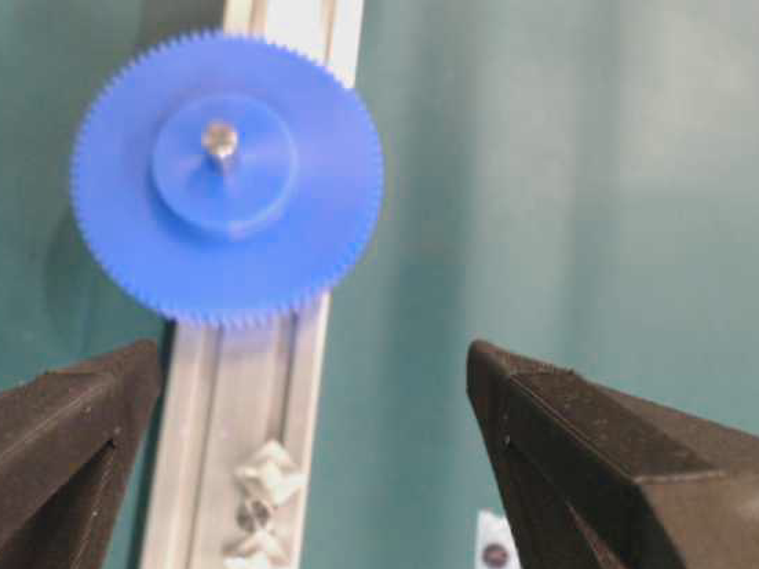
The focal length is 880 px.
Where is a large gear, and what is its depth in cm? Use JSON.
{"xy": [227, 161], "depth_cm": 29.7}
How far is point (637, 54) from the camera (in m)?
0.402
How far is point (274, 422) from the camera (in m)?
0.325
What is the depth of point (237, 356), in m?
0.329
